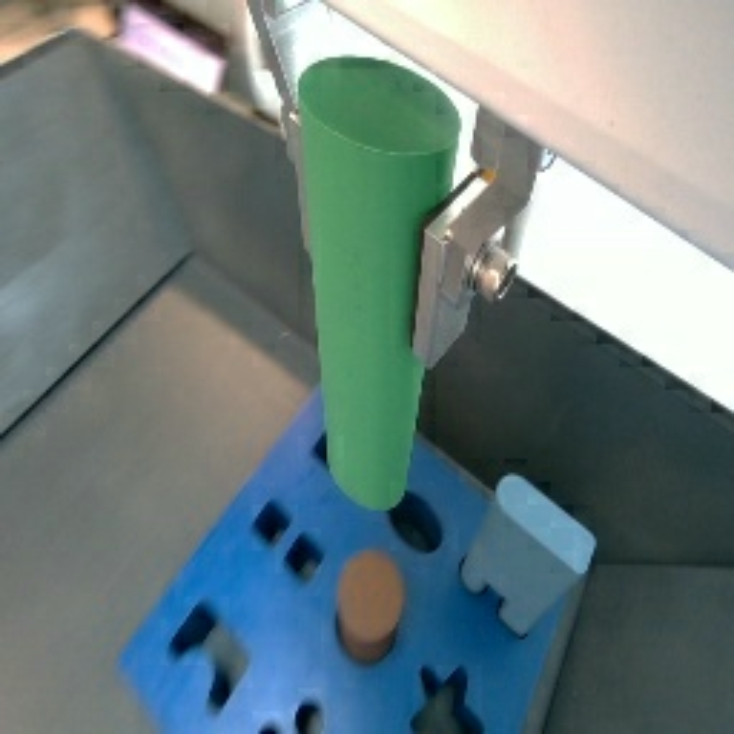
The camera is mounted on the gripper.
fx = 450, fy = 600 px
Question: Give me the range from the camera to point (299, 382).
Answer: Somewhere near 458mm.

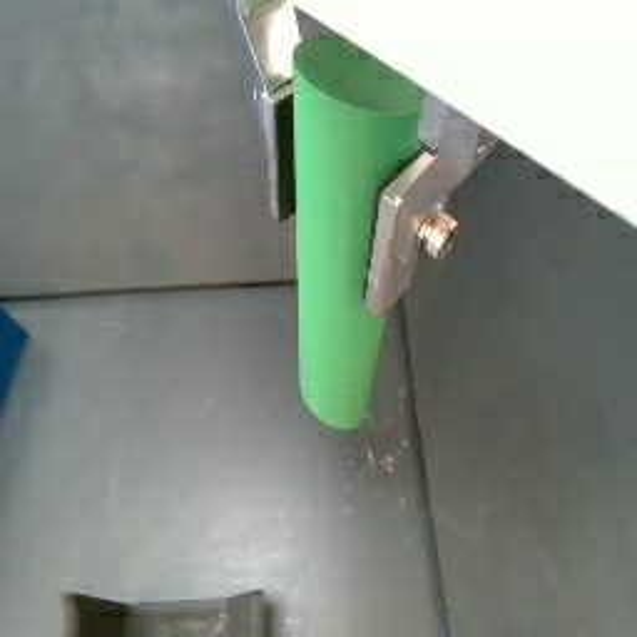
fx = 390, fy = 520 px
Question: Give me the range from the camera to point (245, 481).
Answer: Somewhere near 308mm.

